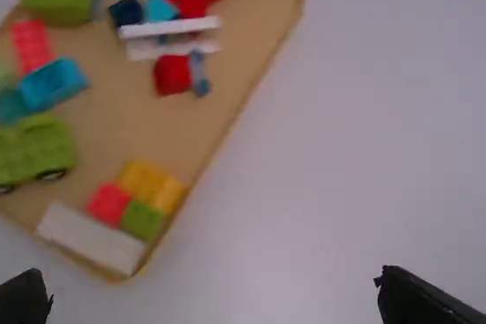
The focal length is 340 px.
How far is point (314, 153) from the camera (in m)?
0.367
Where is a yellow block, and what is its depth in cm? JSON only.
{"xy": [153, 186], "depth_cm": 32.6}
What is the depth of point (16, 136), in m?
0.316
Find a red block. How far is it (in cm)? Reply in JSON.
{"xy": [109, 205], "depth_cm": 31.4}
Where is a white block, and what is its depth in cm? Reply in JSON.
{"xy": [91, 238], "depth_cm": 31.6}
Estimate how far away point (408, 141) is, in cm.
37.9
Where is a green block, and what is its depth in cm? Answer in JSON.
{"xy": [142, 221], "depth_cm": 31.3}
